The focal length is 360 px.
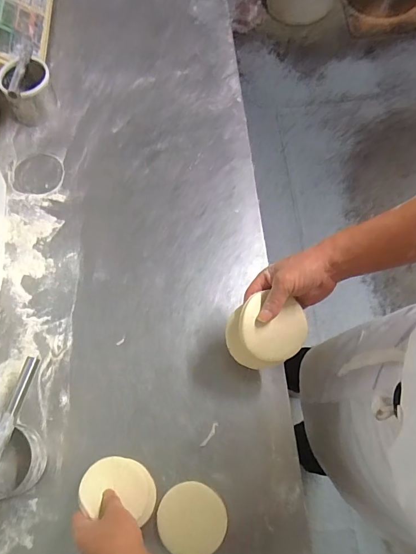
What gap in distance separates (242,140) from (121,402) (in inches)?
23.80

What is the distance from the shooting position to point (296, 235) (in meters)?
1.77

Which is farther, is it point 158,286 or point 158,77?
point 158,77

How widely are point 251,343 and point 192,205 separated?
14.03 inches

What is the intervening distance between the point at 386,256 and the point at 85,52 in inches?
33.64

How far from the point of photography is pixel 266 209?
1.80 m

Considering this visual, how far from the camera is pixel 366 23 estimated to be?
2.35 meters

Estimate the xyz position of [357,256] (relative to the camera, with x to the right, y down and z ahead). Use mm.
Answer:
(190, -19, 499)

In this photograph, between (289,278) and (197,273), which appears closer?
(289,278)

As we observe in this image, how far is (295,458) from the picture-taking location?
0.56 meters

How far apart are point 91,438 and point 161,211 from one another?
0.45 meters

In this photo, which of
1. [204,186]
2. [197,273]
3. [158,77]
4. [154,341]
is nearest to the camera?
[154,341]

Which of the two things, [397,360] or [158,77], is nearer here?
[397,360]

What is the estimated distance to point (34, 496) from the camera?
1.659ft

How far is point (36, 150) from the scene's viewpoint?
0.82m

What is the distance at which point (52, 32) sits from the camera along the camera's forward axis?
36.95 inches

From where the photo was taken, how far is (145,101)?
2.929ft

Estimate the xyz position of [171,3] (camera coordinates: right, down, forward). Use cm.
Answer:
(-10.2, -67.6, 102.9)

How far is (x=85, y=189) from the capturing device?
30.09 inches

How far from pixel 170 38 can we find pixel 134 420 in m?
0.91

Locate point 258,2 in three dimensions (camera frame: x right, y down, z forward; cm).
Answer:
(24.8, -140.9, 218.6)

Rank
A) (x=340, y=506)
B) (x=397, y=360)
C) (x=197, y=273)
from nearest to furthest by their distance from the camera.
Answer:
(x=397, y=360)
(x=197, y=273)
(x=340, y=506)

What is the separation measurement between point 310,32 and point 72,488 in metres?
2.45
